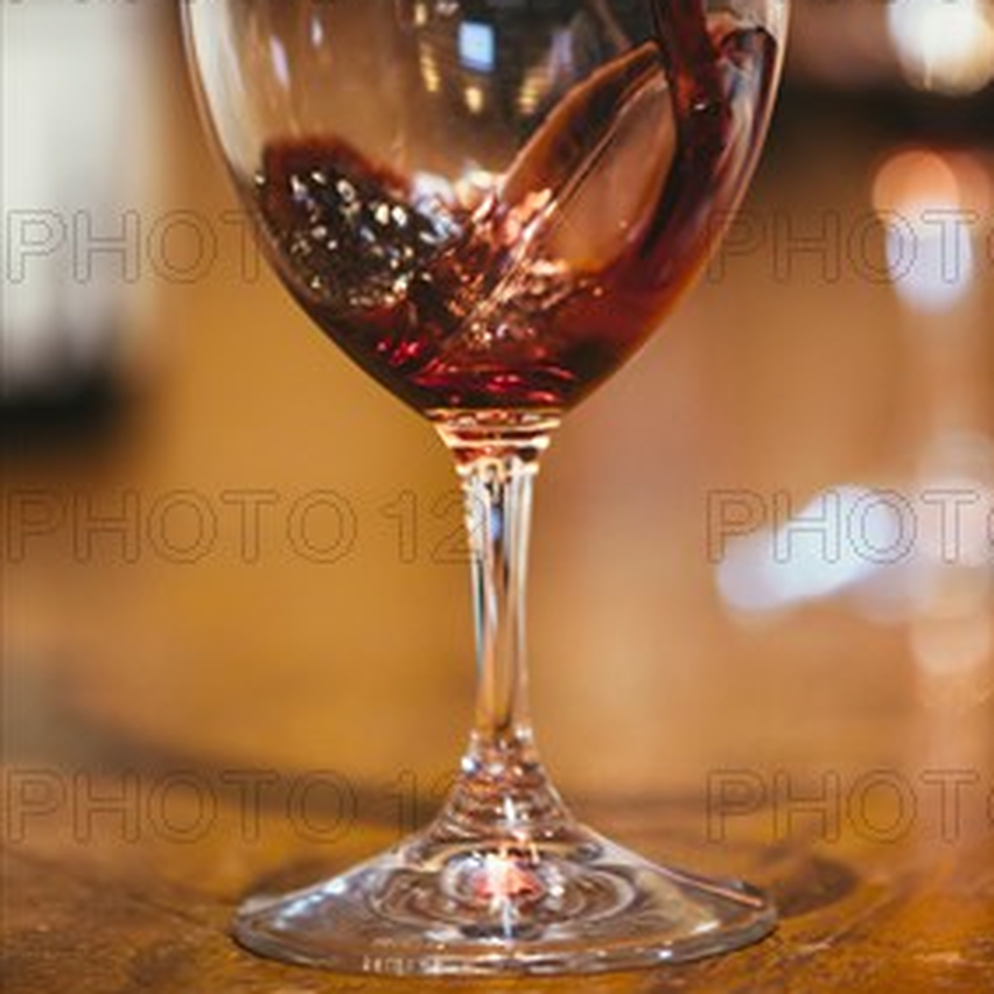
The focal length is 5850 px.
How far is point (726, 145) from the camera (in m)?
0.87
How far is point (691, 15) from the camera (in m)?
0.86
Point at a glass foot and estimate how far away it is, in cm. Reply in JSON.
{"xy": [502, 911], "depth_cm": 85.5}
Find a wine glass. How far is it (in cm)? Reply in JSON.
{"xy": [488, 106], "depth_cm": 85.2}
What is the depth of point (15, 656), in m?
1.04
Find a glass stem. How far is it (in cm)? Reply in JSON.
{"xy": [502, 680], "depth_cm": 87.7}
